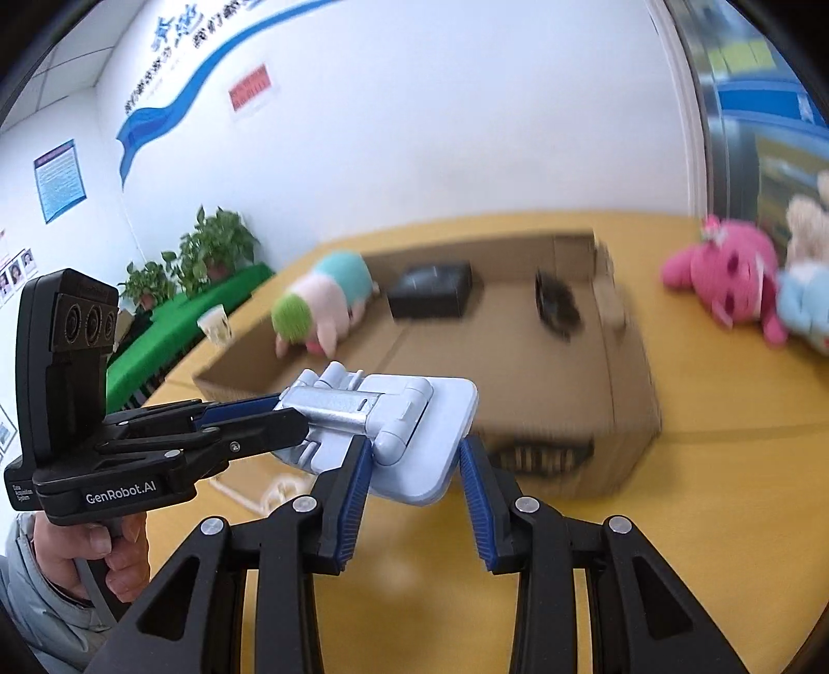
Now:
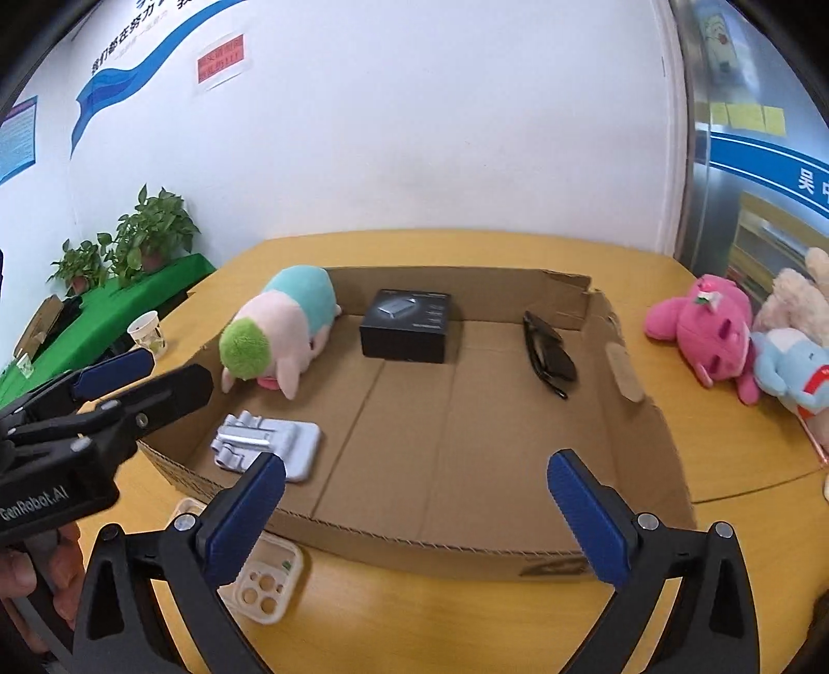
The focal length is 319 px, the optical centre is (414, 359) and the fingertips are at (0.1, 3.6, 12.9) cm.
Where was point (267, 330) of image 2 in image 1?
[309, 300]
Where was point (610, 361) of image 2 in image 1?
[597, 298]
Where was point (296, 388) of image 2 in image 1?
[334, 346]
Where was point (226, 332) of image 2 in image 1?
[275, 305]
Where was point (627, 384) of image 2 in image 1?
[608, 315]
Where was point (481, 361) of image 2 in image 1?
[494, 315]
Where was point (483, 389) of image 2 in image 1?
[491, 338]
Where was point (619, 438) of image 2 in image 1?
[614, 373]
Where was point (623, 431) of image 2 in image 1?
[616, 364]
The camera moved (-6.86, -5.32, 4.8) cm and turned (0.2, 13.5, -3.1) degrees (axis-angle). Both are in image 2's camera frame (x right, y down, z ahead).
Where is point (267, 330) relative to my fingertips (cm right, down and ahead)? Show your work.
Match in image 1: (309, 300)
Lens distortion: too large to triangulate
Estimated depth ≈ 29.2 cm
Right of the camera ≈ -14.6 cm
Down from the camera ≈ -2.9 cm
Offset = (right, down, depth) - fingertips = (-14.6, -2.9, 29.2) - (0.1, 3.6, 12.9) = (-14.7, -6.5, 16.3) cm
Between the fingers? no
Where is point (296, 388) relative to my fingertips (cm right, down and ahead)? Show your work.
Match in image 1: (334, 346)
Lens distortion: small
With the camera's turn undone = (334, 346) rotated by (-0.2, -13.5, 3.1) degrees = (248, 339)
Disparity in y = 339 - 388 = -49 px
Pixels from centre = 339 - 359 = -20 px
Depth = (focal length · move down - pixels from centre · move ahead) / disparity = (319 · (-5.32) - (-20) · 4.8) / (-49) = (-1697.08 - (-96)) / (-49) = -1601.08 / (-49) = 32.7 cm
Right of the camera ≈ -12.7 cm
Down from the camera ≈ 3.1 cm
Offset = (right, down, depth) - fingertips = (-12.7, 3.1, 32.7) - (0.1, 3.6, 12.9) = (-12.8, -0.5, 19.8) cm
Between the fingers? no
